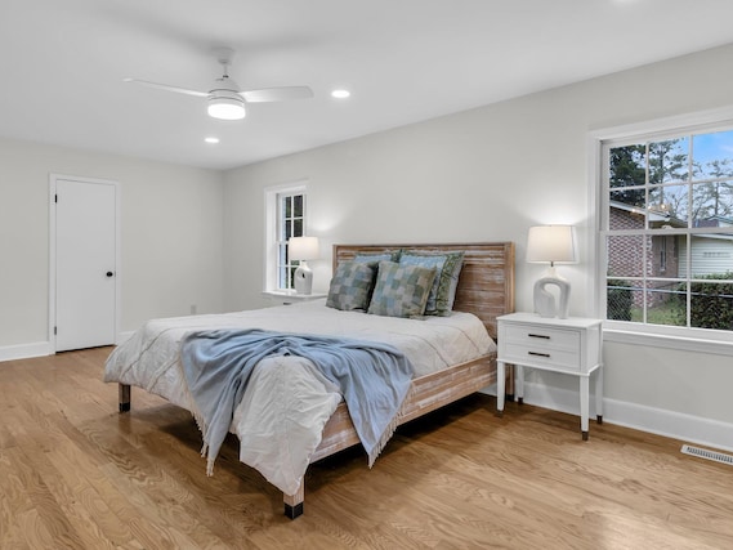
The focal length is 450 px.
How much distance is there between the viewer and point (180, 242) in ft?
20.4

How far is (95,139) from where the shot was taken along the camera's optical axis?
486 centimetres

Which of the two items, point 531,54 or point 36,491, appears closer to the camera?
point 36,491

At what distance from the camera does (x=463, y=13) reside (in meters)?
2.38

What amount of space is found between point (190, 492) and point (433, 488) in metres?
1.17

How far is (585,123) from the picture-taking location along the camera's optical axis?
3233 millimetres

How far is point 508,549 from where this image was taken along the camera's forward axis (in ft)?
5.75

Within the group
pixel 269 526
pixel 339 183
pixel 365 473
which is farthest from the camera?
pixel 339 183

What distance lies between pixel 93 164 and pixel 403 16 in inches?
179

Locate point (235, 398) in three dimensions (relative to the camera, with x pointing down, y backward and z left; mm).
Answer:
(592, -2169, 629)

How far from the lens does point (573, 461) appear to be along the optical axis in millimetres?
2515

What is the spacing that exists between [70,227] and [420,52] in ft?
14.9

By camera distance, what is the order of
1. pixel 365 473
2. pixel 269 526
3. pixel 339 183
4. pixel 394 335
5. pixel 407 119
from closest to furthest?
pixel 269 526 → pixel 365 473 → pixel 394 335 → pixel 407 119 → pixel 339 183

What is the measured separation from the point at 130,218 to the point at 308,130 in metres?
2.76

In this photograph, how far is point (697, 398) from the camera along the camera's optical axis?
9.17 feet

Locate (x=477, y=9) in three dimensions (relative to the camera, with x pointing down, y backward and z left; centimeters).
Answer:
(-137, -234, -57)

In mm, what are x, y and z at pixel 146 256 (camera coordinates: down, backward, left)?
(-234, -5883, 2862)

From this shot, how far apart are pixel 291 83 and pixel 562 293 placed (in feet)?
8.00

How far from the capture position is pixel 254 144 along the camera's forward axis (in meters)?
5.12

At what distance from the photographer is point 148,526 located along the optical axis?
1.89 m

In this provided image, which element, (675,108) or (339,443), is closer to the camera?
(339,443)

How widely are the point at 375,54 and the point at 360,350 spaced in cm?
184

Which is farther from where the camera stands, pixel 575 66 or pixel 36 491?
pixel 575 66
